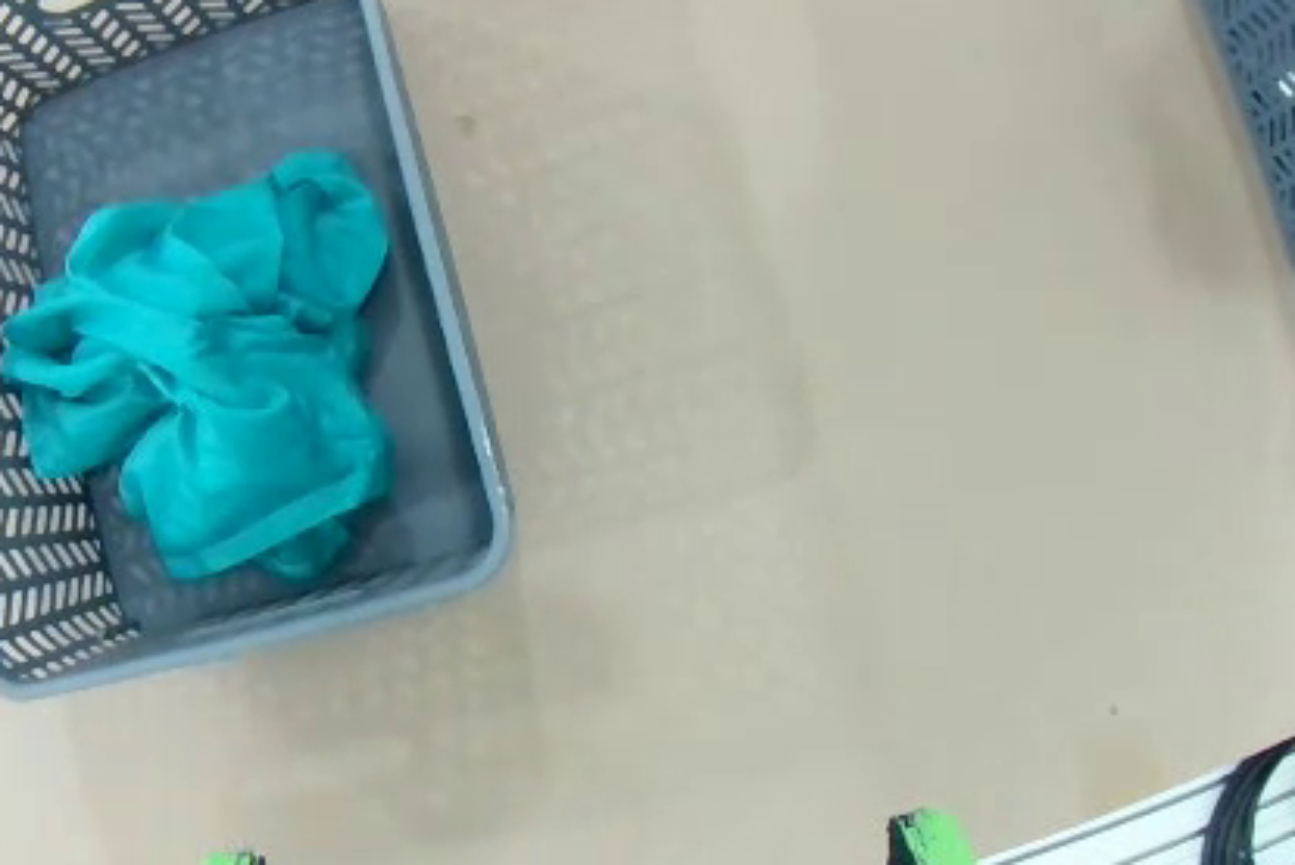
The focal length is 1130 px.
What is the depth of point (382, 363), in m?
0.516
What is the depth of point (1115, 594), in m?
0.498
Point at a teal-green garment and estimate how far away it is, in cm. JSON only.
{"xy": [195, 348], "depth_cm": 39.9}
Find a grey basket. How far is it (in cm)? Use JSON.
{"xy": [195, 39], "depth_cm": 52.1}
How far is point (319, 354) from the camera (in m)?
0.459
